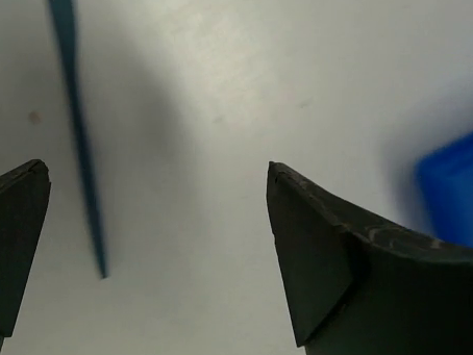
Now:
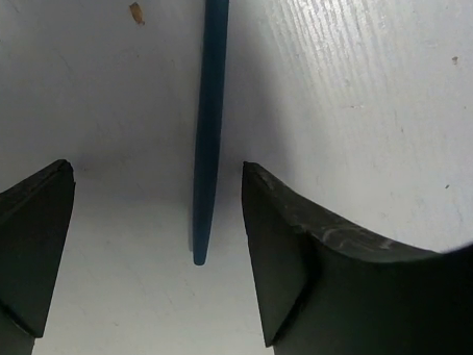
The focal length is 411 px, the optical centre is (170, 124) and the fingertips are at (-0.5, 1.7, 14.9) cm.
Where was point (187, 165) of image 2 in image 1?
[79, 210]
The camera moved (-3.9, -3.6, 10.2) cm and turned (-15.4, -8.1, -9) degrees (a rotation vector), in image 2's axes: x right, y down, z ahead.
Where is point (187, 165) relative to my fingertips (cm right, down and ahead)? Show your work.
Same point in image 1: (79, 210)
Lens distortion: small
Corrected for the turn = (79, 210) rotated by (15.4, 8.1, 9) degrees = (136, 88)
Disparity in y = 88 - 165 = -77 px
Pixels from centre = 88 - 124 = -36 px
Depth = (focal length * move down - pixels from centre * move ahead) / disparity = (411 * (-3.6) - (-36) * 10.2) / (-77) = (-1479.6 - (-367.2)) / (-77) = -1112.4 / (-77) = 14.4 cm
Right of the camera = (x - centre x) * depth / focal length = (187 - 170) * 14.4 / 411 = 0.6 cm
Down from the camera = (y - centre y) * depth / focal length = (165 - 124) * 14.4 / 411 = 1.4 cm
From the fingertips = (right, down, depth) - fingertips = (0.6, 1.4, 14.4) - (-0.5, 1.7, 14.9) = (1.1, -0.3, -0.5) cm
Between the fingers? yes
